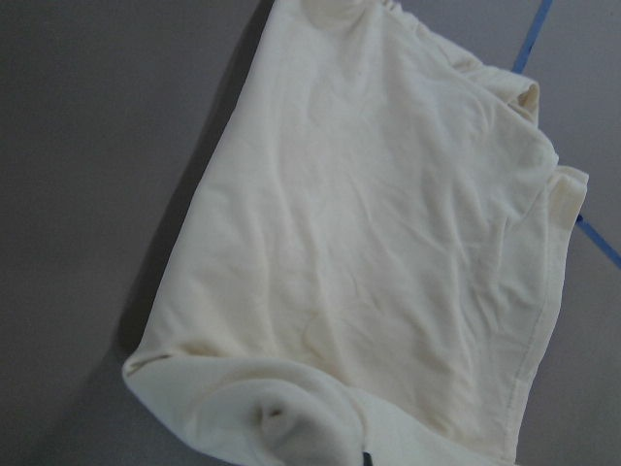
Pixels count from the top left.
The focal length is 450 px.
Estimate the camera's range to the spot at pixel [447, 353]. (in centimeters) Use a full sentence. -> The depth of the spot at pixel [447, 353] is 31.6 centimeters.
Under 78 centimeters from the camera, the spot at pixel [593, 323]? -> Yes.
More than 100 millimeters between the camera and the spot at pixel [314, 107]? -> Yes.
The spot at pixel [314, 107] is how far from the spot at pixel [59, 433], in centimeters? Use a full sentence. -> As the crow flies, the spot at pixel [59, 433] to the spot at pixel [314, 107] is 21.3 centimeters.
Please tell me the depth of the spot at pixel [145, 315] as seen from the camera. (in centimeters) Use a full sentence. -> The camera is separated from the spot at pixel [145, 315] by 22.9 centimeters.
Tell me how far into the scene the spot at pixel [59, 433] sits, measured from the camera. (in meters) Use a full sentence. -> The estimated depth of the spot at pixel [59, 433] from the camera is 0.212 meters.
